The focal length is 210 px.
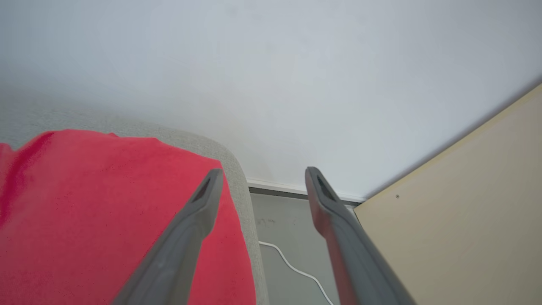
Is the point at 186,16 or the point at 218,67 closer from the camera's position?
the point at 186,16

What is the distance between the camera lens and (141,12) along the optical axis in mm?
308

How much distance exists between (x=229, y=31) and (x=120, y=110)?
270mm

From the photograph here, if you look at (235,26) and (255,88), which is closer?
(235,26)

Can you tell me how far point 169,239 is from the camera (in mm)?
63

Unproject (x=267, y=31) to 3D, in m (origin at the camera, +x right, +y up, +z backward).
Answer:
(-0.004, 0.209, -0.360)

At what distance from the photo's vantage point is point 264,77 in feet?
1.392

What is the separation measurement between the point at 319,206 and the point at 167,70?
40.4 cm

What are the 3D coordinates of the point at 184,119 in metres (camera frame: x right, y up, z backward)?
(-0.191, 0.070, -0.468)

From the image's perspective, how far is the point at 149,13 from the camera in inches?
12.30

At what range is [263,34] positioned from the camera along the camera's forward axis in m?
0.364

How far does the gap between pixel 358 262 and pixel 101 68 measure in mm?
463

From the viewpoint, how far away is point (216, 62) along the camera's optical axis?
393 mm

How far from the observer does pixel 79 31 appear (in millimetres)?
304

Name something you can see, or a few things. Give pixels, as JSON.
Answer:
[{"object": "white cable", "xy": [292, 267]}]

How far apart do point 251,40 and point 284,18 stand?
6.7cm

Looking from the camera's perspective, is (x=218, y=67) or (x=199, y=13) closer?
(x=199, y=13)

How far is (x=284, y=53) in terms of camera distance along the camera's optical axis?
390 millimetres
